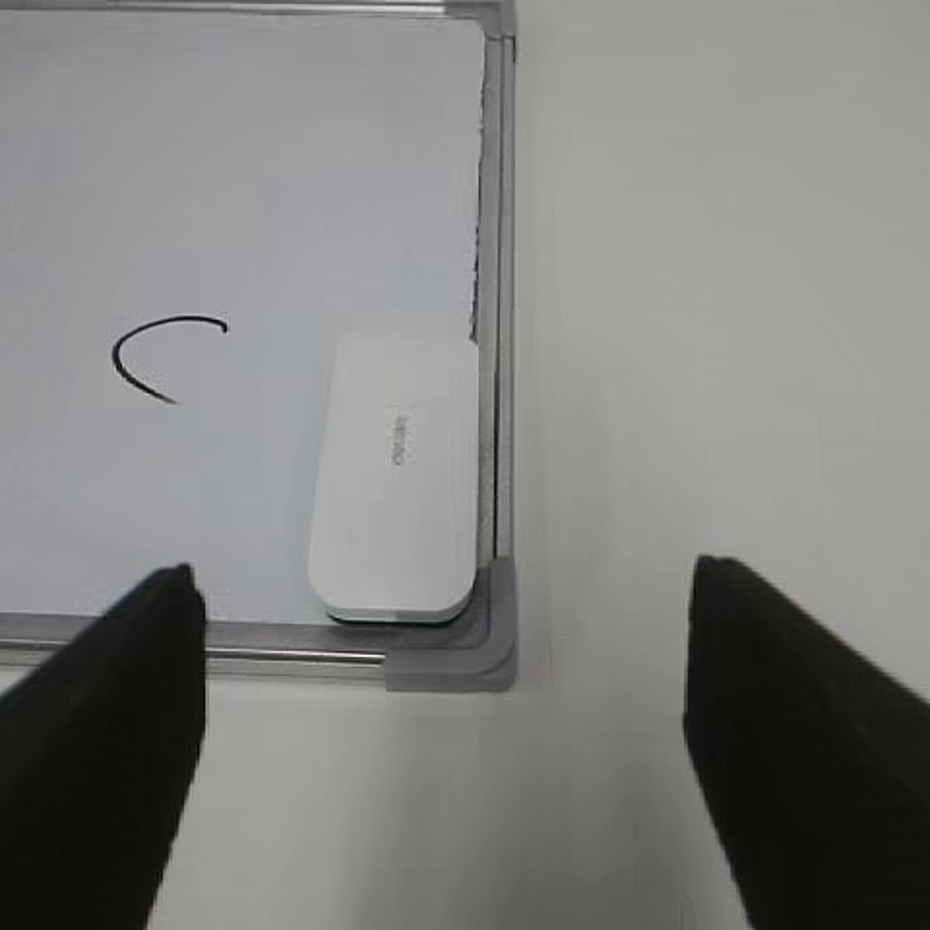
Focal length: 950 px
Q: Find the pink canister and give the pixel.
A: No pink canister in this image.
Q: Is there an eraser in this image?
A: Yes.
